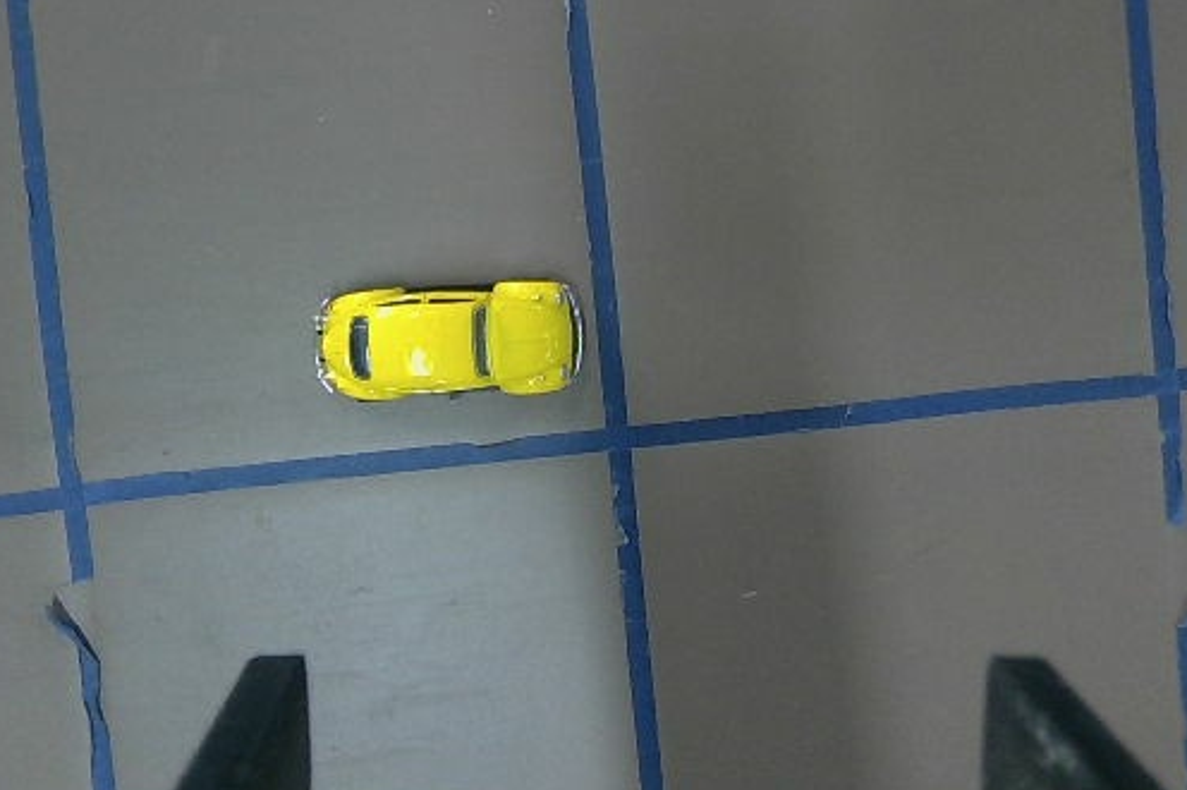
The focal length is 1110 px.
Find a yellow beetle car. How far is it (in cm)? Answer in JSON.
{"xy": [510, 338], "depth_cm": 46.5}
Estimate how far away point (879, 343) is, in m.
0.49
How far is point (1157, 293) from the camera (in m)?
0.49
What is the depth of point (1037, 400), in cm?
48.9
